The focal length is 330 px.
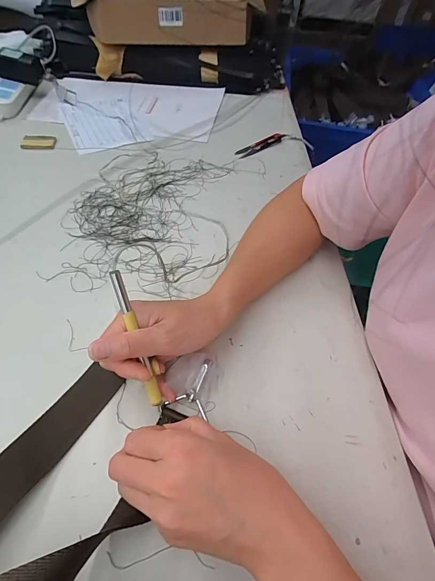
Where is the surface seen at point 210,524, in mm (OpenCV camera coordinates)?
(-4, 147, 210)

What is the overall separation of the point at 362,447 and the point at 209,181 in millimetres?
437

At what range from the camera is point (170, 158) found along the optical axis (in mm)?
592

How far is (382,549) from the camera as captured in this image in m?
0.249

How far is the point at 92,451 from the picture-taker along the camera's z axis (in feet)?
0.947

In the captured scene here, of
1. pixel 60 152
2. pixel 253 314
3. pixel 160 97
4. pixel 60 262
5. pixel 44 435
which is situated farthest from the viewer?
pixel 160 97

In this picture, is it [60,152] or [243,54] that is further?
[243,54]

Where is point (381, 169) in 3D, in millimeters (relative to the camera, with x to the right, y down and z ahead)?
(154, -114, 314)

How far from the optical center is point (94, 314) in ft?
1.250

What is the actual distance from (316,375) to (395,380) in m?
0.072

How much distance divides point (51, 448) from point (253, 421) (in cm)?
17.6

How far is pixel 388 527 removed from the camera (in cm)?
25.9

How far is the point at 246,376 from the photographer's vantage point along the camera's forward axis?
0.338m

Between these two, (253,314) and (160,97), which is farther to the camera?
(160,97)

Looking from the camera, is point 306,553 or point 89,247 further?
point 89,247

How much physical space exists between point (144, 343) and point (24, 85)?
27.69 inches

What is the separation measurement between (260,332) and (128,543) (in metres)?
0.219

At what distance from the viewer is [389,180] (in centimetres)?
30.9

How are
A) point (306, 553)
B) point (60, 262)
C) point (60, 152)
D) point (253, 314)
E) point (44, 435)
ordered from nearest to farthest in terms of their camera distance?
1. point (306, 553)
2. point (44, 435)
3. point (253, 314)
4. point (60, 262)
5. point (60, 152)

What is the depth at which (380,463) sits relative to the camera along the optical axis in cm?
28.9

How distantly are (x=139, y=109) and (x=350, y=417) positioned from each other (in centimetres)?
71.0

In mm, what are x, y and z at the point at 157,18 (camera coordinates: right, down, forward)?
(-137, -625, 767)

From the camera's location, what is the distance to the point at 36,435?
286 millimetres
